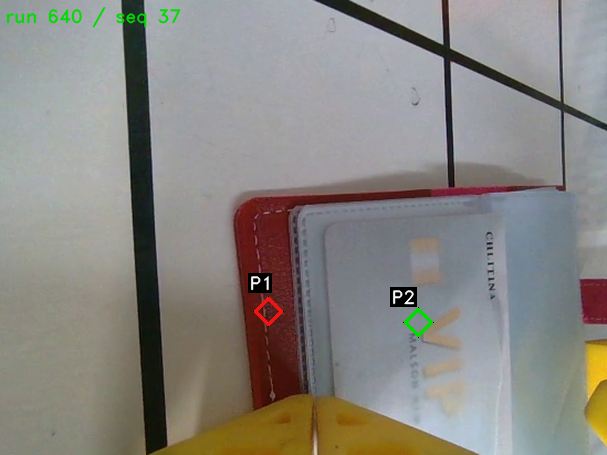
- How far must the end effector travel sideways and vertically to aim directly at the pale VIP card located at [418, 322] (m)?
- Right 0.025 m, up 0.013 m
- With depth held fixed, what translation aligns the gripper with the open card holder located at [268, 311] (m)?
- Left 0.009 m, up 0.024 m
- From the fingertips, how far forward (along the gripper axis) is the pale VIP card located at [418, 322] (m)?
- 0.017 m
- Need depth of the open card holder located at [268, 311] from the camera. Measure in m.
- 0.087 m
